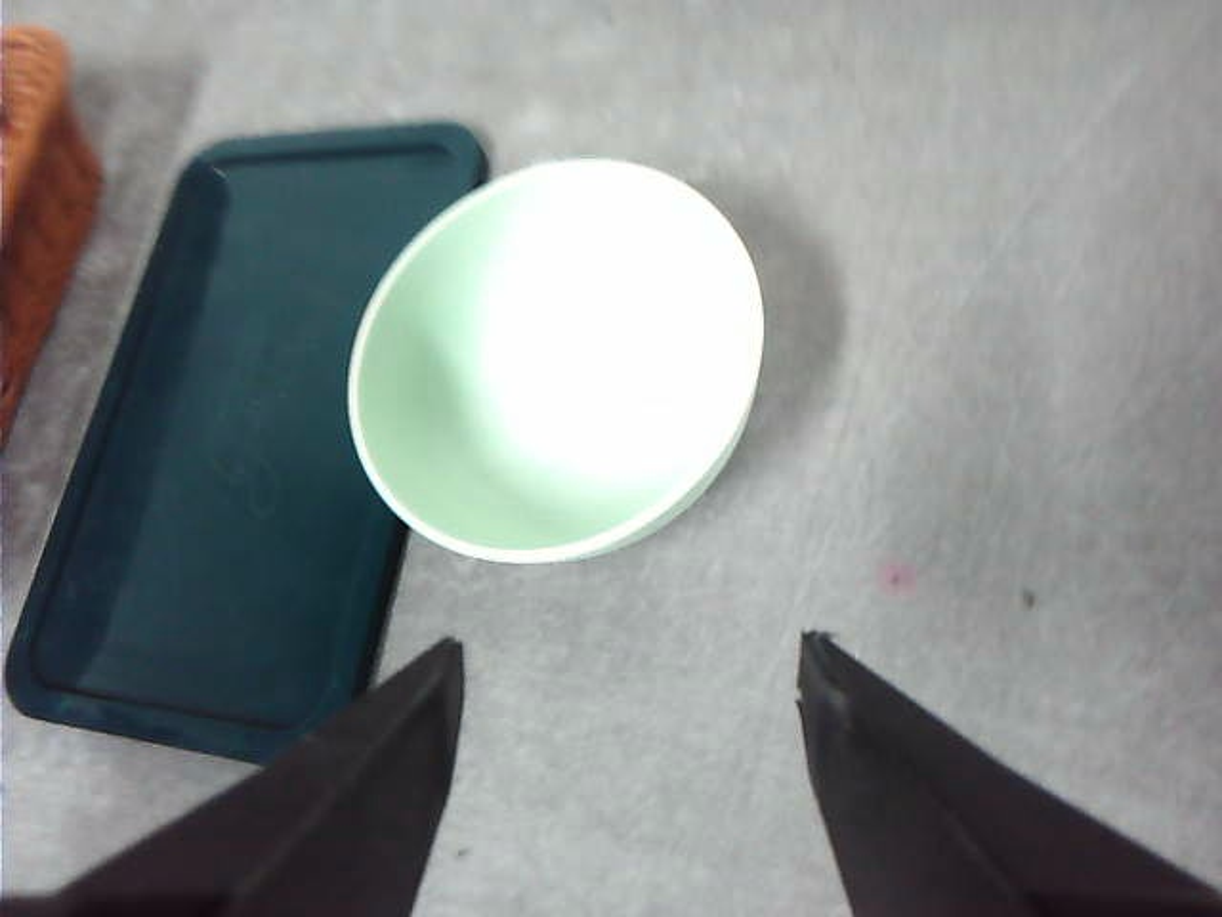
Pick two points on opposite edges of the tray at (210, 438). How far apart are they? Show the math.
Actual span: about 26.5 cm
Edges: (170, 745), (326, 132)
Span in the image = sqrt((326 - 170)^2 + (745 - 132)^2) = 633 px
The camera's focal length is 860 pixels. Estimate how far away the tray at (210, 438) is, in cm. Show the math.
Depth = focal length * actual span / span in the image = 860 * 26.5 / 633 = 36.0 cm
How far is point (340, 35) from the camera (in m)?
0.426
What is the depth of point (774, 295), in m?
0.313
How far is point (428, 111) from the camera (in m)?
0.391
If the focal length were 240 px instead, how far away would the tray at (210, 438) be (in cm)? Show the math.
Depth = focal length * actual span / span in the image = 240 * 26.5 / 633 = 10.0 cm
